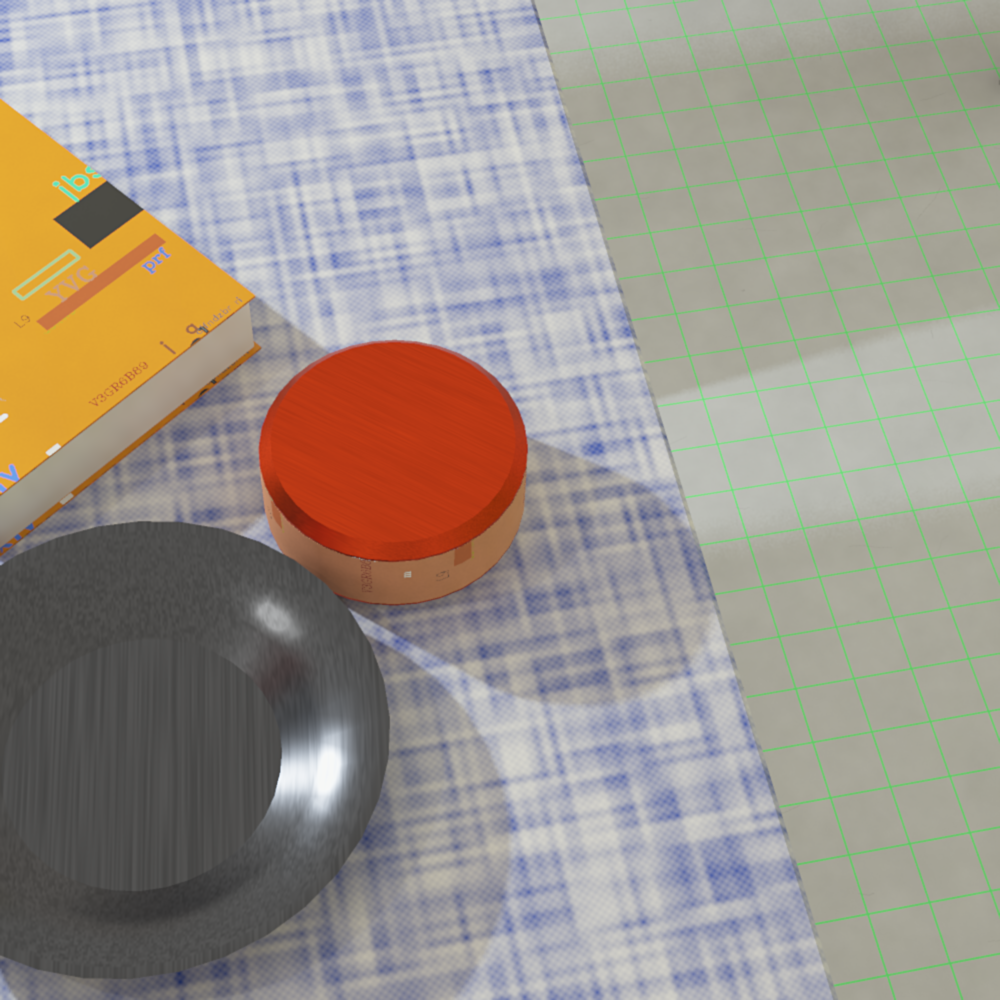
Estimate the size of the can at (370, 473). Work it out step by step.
True size ~ 8.3 cm
Endpoints: (260, 473), (526, 473)
Apparent size = 526 - 260 = 266 px
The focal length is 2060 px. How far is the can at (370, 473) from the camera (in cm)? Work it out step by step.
Distance from the camera = focal length * true size / apparent size = 2060 * 8.3 / 266 = 64.3 cm
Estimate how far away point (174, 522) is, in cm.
64.4
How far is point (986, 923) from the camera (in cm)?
153.6
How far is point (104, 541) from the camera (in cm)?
64.1
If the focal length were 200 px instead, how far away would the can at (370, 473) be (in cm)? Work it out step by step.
Distance from the camera = focal length * true size / apparent size = 200 * 8.3 / 266 = 6.2 cm
